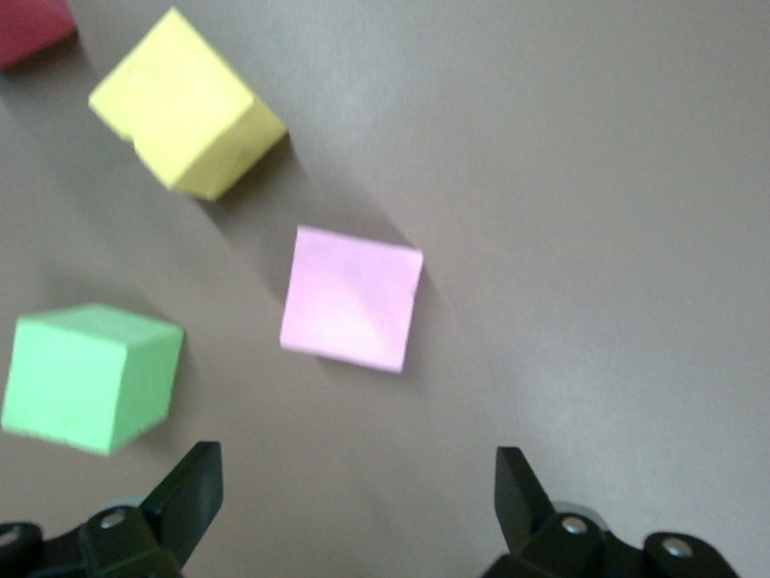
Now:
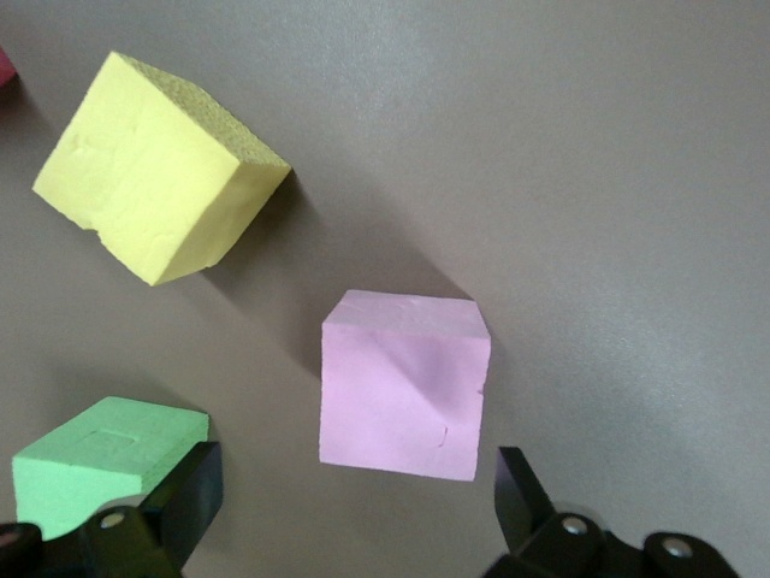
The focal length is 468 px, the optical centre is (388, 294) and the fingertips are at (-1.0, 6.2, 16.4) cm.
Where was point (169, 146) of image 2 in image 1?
[201, 81]
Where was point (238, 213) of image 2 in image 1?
[241, 155]
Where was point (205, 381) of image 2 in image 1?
[186, 298]
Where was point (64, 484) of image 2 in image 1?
[59, 353]
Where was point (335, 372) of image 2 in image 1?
[302, 268]
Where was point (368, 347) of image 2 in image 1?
[331, 251]
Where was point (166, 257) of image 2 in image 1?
[185, 164]
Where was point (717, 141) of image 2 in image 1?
[608, 145]
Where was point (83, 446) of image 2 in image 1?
[78, 323]
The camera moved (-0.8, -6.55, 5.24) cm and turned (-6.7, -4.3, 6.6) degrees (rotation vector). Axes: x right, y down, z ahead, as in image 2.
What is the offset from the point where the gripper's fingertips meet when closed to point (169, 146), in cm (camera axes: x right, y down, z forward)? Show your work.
Match in image 1: (201, 81)
Lens distortion: small
With the camera's turn undone = (201, 81) rotated by (6.7, 4.3, -6.6) degrees = (204, 41)
Shift in y = 41 − 146 = -105 px
Pixels from centre = 41 − 294 = -253 px
Depth = (focal length × move down − pixels from centre × move ahead) ÷ shift = (468 × (-6.55) − (-253) × 5.24) ÷ (-105) = (-3065.4 − (-1325.72)) ÷ (-105) = -1739.68 ÷ (-105) = 16.6 cm
Right of the camera = (x − centre x) × depth ÷ focal length = (169 − 388) × 16.6 ÷ 468 = -7.8 cm
Down from the camera = (y − centre y) × depth ÷ focal length = (146 − 294) × 16.6 ÷ 468 = -5.2 cm
From the fingertips = (right, down, depth) − fingertips = (-7.8, -5.2, 16.6) − (-1.0, 6.2, 16.4) = (-6.8, -11.4, 0.2) cm
Is that point where the fingertips would close? no
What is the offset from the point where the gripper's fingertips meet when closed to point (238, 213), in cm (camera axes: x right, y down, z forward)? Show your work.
Match in image 1: (241, 155)
Lens distortion: small
With the camera's turn undone = (241, 155) rotated by (6.7, 4.3, -6.6) degrees = (255, 113)
Shift in y = 113 − 213 = -100 px
Pixels from centre = 113 − 294 = -181 px
Depth = (focal length × move down − pixels from centre × move ahead) ÷ shift = (468 × (-6.55) − (-181) × 5.24) ÷ (-100) = (-3065.4 − (-948.44)) ÷ (-100) = -2116.96 ÷ (-100) = 21.2 cm
Right of the camera = (x − centre x) × depth ÷ focal length = (238 − 388) × 21.2 ÷ 468 = -6.8 cm
Down from the camera = (y − centre y) × depth ÷ focal length = (213 − 294) × 21.2 ÷ 468 = -3.7 cm
From the fingertips = (right, down, depth) − fingertips = (-6.8, -3.7, 21.2) − (-1.0, 6.2, 16.4) = (-5.8, -9.9, 4.8) cm
Is that point where the fingertips would close? no
